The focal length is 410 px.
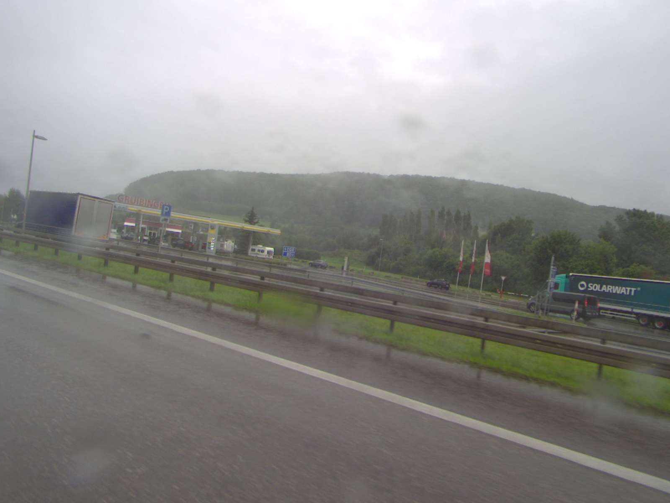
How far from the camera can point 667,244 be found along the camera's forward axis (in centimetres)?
7375

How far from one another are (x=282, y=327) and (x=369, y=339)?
5.91ft

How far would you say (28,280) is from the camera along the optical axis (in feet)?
35.2

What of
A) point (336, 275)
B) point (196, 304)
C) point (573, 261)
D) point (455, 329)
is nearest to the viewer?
point (455, 329)

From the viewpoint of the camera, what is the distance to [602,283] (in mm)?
38208

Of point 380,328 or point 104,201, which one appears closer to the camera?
point 380,328

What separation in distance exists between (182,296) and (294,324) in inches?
173

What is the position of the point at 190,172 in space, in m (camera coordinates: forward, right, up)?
(22.11, -7.47, 3.95)

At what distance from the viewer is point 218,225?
7029cm

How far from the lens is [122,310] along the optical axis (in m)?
8.11

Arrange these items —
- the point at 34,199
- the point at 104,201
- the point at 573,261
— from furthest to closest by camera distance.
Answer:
the point at 573,261 > the point at 34,199 > the point at 104,201

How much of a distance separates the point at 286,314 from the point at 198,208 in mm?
14470

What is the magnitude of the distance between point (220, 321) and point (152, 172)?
15756 mm

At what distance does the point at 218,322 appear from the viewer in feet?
26.6

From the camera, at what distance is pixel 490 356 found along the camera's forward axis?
756 centimetres

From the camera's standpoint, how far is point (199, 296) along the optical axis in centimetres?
1150

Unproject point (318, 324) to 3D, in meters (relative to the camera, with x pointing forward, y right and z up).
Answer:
(9.25, -0.37, -1.57)

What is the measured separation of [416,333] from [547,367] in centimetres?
342

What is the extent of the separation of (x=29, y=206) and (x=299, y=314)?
28.3m

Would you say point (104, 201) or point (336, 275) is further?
point (104, 201)

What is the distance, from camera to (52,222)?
32808 mm

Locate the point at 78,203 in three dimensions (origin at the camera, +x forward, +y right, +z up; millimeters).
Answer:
(31030, -18370, 3246)

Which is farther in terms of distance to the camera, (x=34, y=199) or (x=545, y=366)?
(x=34, y=199)
